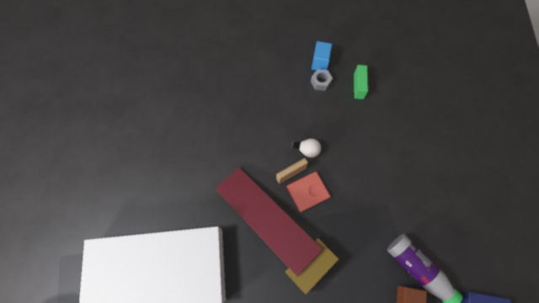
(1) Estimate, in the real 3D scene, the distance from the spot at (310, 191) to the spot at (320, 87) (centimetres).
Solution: 22.8
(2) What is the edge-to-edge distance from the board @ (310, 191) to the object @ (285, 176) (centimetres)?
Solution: 1.3
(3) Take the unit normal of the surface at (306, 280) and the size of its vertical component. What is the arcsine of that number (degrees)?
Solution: 90
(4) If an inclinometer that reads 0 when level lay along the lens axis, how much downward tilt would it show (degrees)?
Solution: 71
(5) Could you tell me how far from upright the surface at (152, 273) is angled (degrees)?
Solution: 90
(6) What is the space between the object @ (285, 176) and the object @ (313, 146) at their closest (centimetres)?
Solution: 1.3
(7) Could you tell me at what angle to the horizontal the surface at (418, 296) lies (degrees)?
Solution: 0
